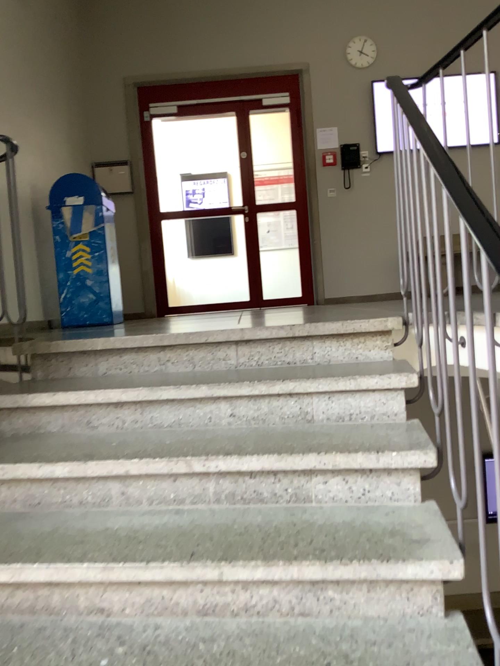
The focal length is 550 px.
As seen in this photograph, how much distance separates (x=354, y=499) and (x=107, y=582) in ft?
2.30

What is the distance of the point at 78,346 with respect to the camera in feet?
8.18

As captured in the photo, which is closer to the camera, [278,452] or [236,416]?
[278,452]

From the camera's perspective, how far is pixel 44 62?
4254 mm

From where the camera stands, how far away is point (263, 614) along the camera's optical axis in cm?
132

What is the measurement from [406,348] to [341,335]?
0.83 feet

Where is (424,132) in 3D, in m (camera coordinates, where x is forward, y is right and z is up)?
(1.48, 0.47, 0.52)

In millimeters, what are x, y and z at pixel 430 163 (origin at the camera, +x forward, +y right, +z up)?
(1382, 452, 405)

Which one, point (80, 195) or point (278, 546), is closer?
point (278, 546)

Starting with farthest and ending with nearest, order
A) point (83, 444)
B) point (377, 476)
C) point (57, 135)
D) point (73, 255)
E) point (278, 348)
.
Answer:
point (57, 135)
point (73, 255)
point (278, 348)
point (83, 444)
point (377, 476)

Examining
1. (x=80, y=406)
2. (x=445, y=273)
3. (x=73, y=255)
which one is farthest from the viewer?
(x=73, y=255)

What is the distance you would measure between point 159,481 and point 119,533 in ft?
0.77

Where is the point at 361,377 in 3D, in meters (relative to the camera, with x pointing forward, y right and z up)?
(1.86, 0.38, -0.17)

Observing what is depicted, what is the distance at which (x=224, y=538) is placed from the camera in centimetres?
142

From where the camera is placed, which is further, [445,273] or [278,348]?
[278,348]

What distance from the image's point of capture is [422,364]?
167 centimetres

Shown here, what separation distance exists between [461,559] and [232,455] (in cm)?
70

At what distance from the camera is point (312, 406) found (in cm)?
189

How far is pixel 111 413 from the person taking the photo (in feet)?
6.59

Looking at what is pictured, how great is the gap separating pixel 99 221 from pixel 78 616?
3017 mm

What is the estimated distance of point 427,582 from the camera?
1.31 metres

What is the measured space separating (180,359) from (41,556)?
981mm

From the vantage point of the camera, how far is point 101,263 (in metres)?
3.94
